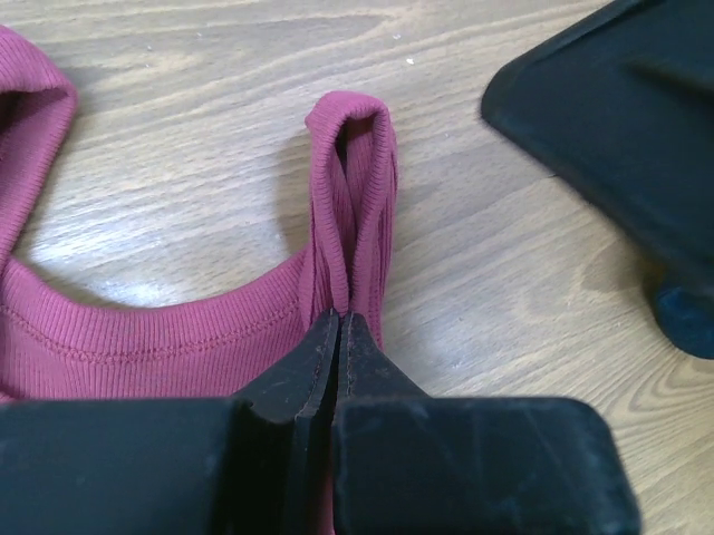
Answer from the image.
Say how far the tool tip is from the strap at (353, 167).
Estimated at 0.055 metres.
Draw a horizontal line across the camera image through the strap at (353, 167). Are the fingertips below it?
Yes.
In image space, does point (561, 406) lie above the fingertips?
No.
